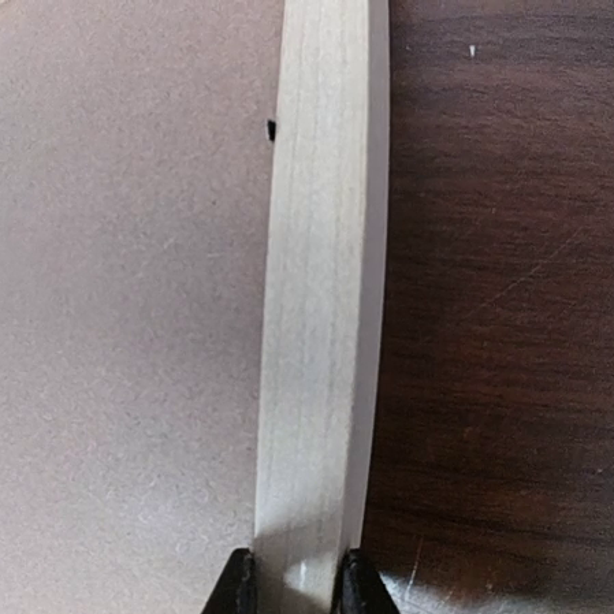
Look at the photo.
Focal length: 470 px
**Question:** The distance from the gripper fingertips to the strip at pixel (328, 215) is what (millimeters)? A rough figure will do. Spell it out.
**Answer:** seventy-five millimetres

